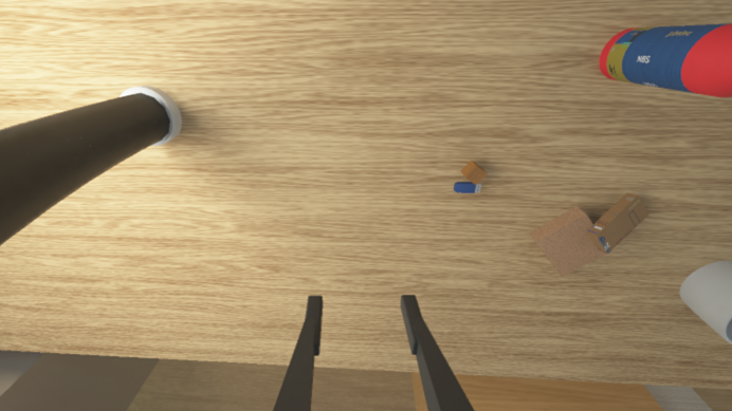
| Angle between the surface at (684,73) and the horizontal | 90 deg |
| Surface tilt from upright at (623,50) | 0 deg |
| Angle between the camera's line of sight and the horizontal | 61 deg |
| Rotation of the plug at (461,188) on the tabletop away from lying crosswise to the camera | 2 deg |
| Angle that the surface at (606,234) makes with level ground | 20 deg |
